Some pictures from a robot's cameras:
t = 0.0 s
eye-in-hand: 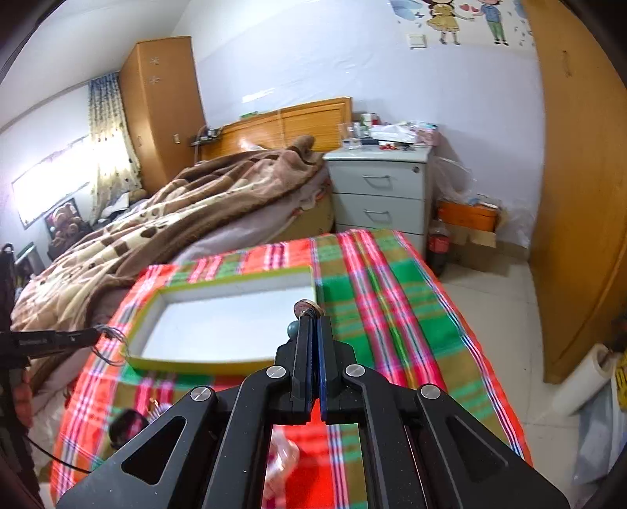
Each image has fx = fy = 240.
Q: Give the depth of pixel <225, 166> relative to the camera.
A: 136.1 centimeters
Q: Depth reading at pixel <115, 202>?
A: 183.2 centimeters
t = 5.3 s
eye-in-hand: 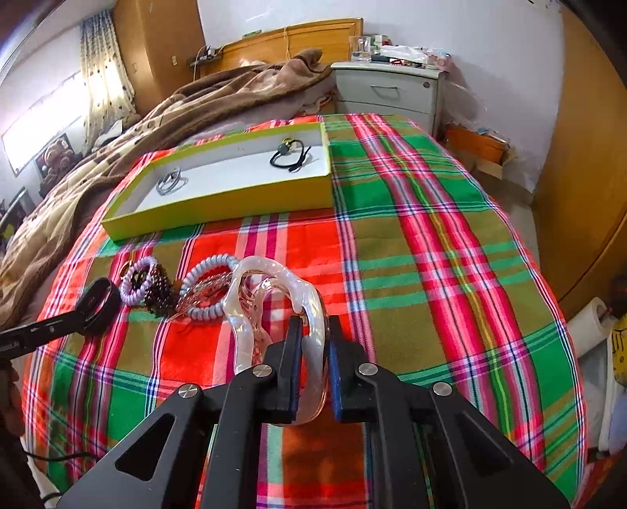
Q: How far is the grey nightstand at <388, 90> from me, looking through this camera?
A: 67.4 centimeters
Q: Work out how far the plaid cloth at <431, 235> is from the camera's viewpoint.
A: 18.0 centimeters
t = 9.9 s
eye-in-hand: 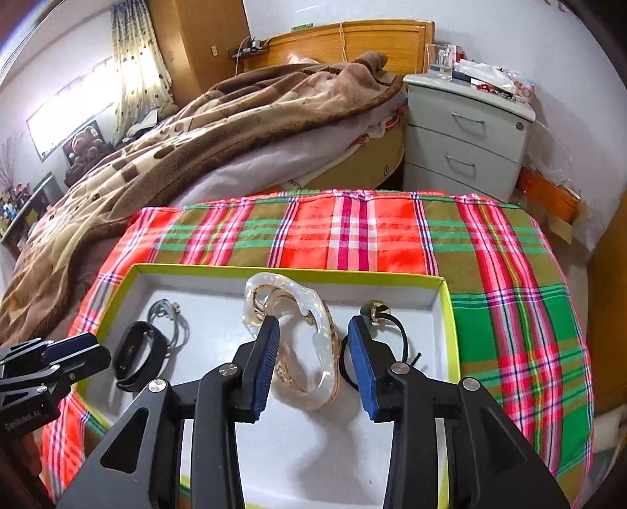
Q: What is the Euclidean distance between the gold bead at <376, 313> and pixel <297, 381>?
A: 6.9 centimeters
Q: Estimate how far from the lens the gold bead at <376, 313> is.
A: 15.5 centimeters
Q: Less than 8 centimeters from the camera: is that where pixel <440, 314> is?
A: no
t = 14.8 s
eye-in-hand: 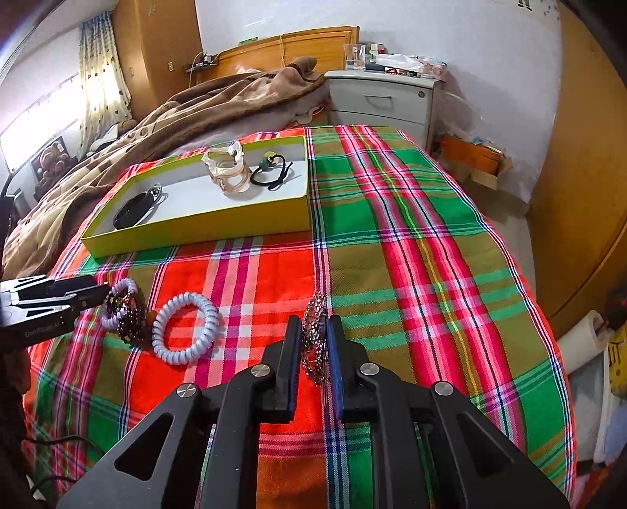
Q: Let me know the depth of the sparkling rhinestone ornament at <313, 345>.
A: 11.2 centimeters
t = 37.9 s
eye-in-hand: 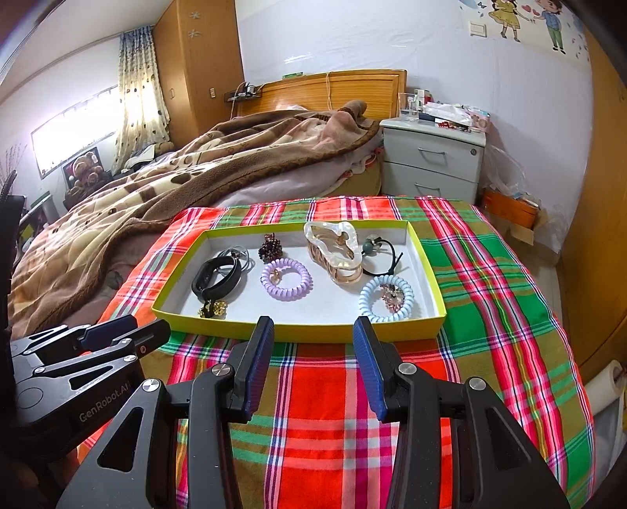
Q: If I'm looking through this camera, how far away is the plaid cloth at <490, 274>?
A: 23.6 centimeters
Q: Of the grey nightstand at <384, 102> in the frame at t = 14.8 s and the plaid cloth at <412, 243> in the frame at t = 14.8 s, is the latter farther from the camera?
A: no
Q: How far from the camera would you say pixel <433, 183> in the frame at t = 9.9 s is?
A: 71.1 centimeters
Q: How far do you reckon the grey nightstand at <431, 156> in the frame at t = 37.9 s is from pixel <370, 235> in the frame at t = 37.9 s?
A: 66.7 centimeters
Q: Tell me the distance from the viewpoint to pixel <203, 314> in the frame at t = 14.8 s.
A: 15.5 centimeters
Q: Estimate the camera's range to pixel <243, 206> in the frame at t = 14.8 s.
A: 17.7 centimeters
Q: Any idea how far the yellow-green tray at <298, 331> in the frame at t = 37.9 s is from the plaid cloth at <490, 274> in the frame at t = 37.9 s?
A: 23.7 centimeters
